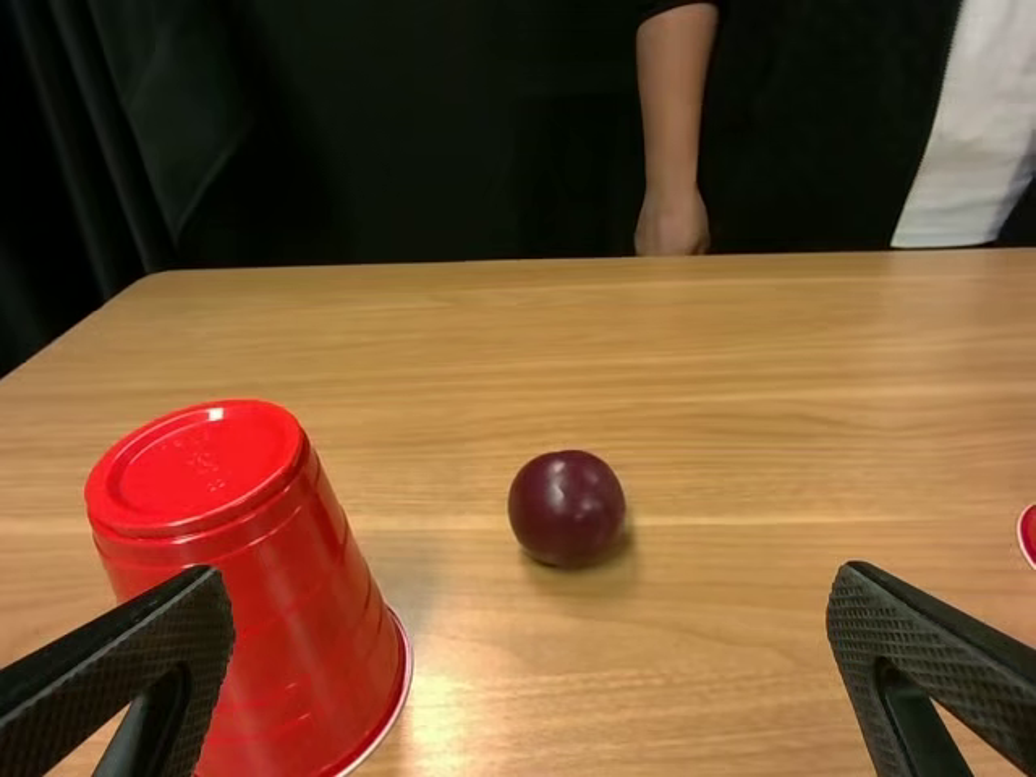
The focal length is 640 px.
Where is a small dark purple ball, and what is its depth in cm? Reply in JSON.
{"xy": [567, 502], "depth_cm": 27.5}
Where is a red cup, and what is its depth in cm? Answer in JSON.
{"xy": [220, 484], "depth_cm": 18.0}
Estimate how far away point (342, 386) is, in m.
0.43
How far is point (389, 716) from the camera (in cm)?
23.4
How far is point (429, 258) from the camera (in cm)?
66.0
